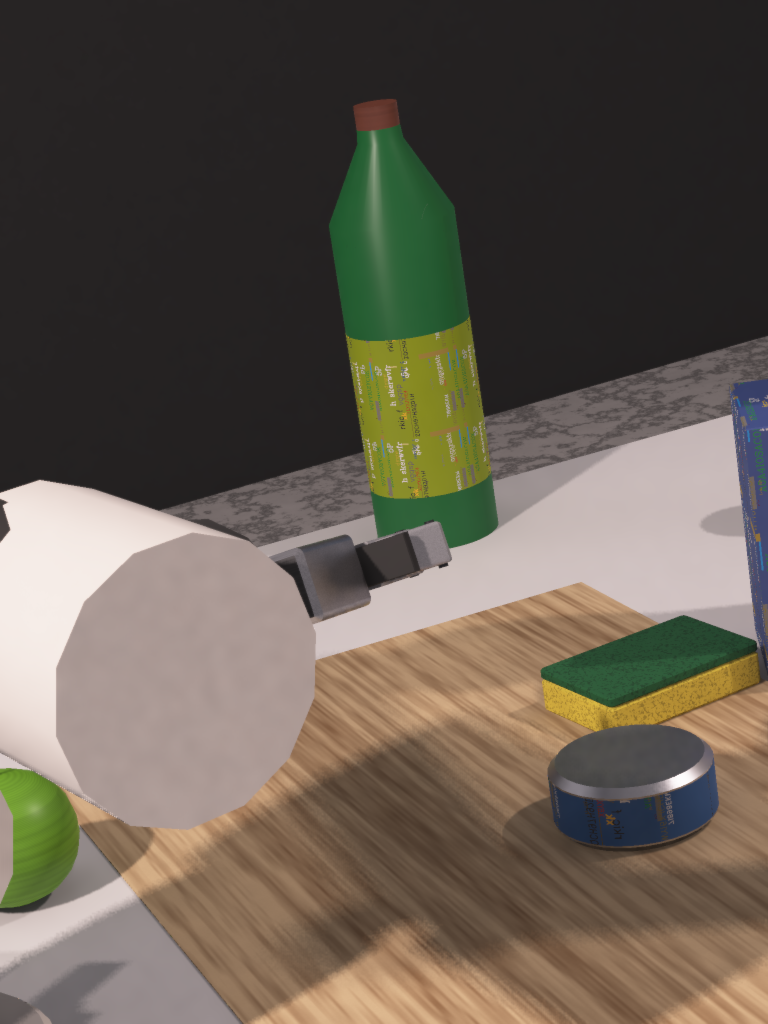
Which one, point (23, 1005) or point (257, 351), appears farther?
point (257, 351)

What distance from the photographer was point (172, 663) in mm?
848

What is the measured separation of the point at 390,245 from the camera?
1.618 m

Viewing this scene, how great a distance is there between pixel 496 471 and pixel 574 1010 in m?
3.066

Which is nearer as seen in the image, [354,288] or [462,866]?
[462,866]

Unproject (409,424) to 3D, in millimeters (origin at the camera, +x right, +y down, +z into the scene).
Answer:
(18, -61, 1657)

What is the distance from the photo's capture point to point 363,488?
4124 mm

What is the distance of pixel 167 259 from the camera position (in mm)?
4088

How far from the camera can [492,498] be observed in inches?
67.14

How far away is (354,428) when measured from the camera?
4321 mm

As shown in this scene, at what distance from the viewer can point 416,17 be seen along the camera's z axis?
4.208 m

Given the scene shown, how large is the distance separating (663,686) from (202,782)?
20.40 inches

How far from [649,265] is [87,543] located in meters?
3.765

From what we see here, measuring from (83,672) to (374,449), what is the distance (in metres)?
0.864

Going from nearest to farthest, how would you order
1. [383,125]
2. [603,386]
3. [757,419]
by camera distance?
[757,419]
[383,125]
[603,386]

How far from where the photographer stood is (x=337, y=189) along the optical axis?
420.7 cm

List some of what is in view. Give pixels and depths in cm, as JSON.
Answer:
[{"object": "bottle", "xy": [410, 338], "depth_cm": 163.7}]

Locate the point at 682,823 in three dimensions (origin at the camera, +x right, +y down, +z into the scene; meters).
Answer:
(0.149, 0.155, 1.189)
